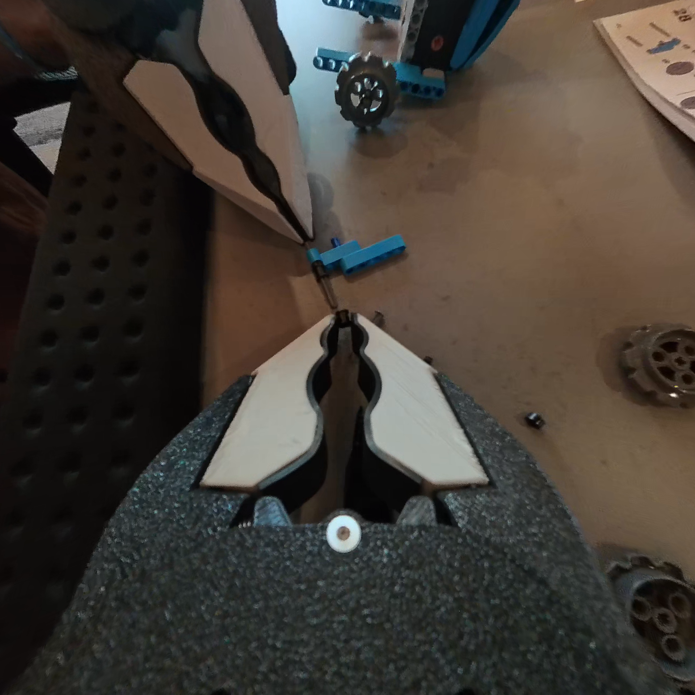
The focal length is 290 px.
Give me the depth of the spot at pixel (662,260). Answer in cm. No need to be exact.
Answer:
16
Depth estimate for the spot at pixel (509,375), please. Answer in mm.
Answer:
149
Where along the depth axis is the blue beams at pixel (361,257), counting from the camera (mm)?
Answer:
168
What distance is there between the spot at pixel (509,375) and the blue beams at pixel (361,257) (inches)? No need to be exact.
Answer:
4
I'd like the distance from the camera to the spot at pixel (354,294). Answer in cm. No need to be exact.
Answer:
17
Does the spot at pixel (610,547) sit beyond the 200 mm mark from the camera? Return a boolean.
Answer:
false
